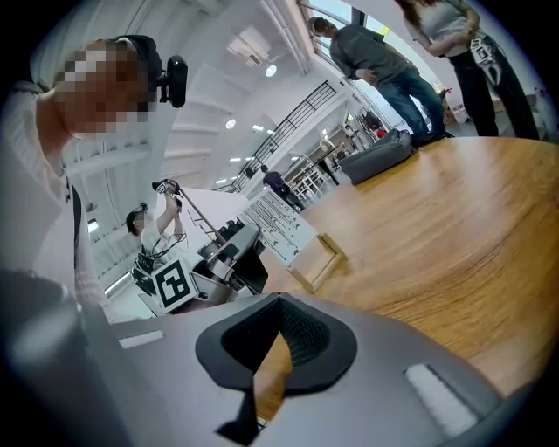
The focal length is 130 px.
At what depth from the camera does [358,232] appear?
0.858ft

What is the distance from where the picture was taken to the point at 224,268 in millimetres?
187

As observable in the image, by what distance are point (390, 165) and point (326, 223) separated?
12.59 inches

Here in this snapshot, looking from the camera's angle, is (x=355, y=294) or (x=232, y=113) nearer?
(x=355, y=294)

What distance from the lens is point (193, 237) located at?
269.1 centimetres

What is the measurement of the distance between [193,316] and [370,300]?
18.2 cm

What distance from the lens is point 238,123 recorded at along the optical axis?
4.867 meters

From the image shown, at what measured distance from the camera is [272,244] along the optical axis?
238 millimetres

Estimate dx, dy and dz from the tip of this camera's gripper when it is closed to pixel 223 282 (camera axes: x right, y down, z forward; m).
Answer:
(-0.080, 0.034, 0.079)

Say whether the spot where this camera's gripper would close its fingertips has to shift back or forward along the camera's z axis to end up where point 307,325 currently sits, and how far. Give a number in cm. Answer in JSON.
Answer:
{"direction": "back", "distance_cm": 3.7}

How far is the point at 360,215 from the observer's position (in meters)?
0.310

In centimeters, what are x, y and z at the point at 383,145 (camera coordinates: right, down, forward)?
(37.1, -28.7, 35.3)

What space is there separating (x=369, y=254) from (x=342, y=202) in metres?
0.322

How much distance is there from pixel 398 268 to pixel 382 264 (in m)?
0.028

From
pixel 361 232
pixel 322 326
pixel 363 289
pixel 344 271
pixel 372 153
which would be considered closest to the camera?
pixel 322 326

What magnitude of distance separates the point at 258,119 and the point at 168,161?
433.8cm

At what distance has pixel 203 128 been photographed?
4.258 metres

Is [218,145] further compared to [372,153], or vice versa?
[218,145]

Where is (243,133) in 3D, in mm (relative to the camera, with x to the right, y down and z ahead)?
(-1691, -4325, 5287)

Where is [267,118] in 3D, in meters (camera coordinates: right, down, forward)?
(-0.545, -4.941, 5.052)

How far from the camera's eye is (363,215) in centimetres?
29.7

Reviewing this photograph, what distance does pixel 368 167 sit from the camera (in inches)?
16.83

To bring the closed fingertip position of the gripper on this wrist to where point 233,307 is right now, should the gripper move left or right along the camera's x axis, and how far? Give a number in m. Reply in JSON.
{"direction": "left", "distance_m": 0.023}

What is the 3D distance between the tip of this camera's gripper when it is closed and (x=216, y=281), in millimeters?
110

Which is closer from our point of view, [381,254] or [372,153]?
[381,254]

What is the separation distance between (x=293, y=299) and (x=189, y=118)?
20.749ft

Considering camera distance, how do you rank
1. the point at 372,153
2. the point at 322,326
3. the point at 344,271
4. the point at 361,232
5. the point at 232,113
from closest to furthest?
the point at 322,326
the point at 344,271
the point at 361,232
the point at 372,153
the point at 232,113
